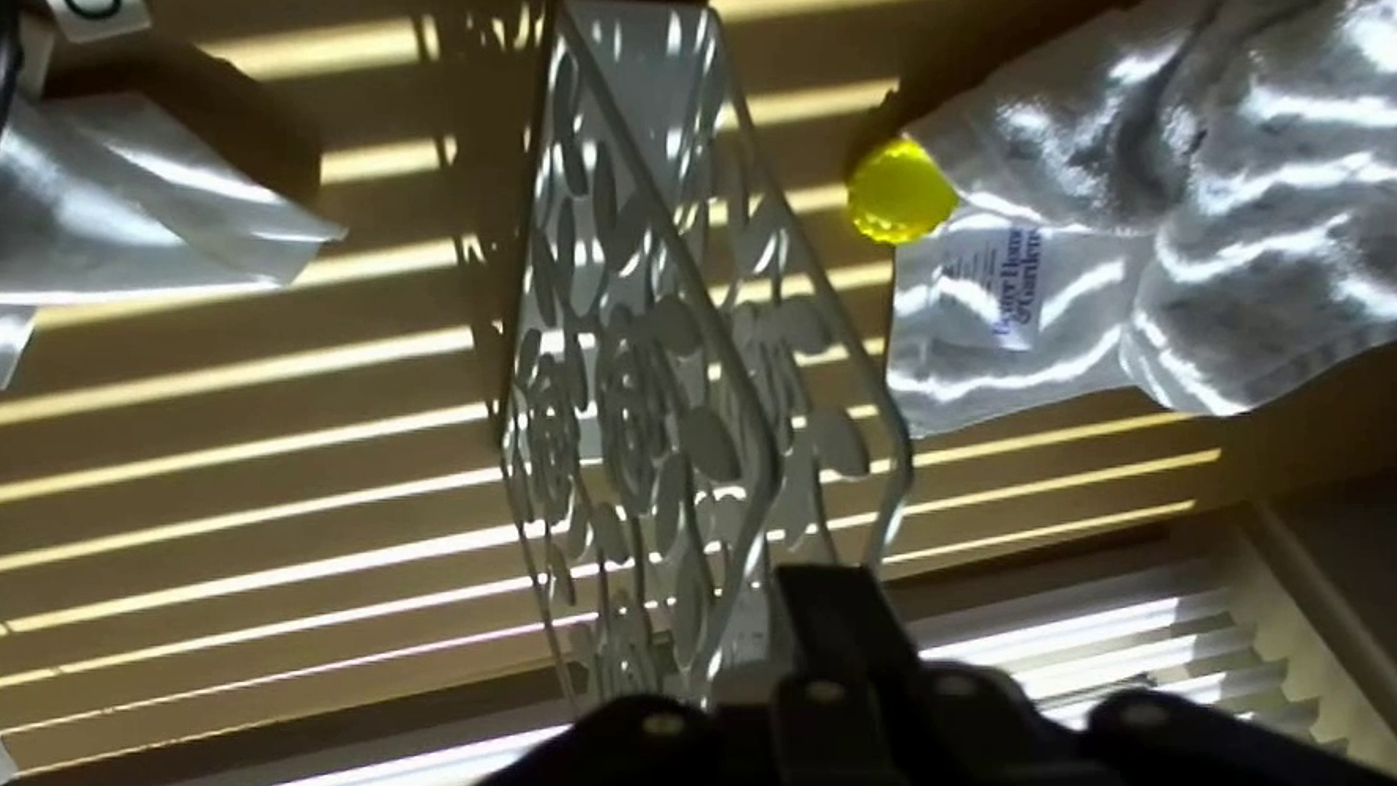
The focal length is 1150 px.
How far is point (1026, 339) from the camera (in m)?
0.38
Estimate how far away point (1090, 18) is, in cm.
31.4
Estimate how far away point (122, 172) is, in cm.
27.1
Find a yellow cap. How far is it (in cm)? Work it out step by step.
Position in the image: (900, 191)
Endpoints: (857, 229), (934, 164)
Span in pixels = √((934 - 857)² + (229 - 164)²) = 101 px
Actual span ≈ 2.8 cm
Distance from the camera = focal length · actual span / span in pixels = 1150 · 2.8 / 101 = 31.9 cm
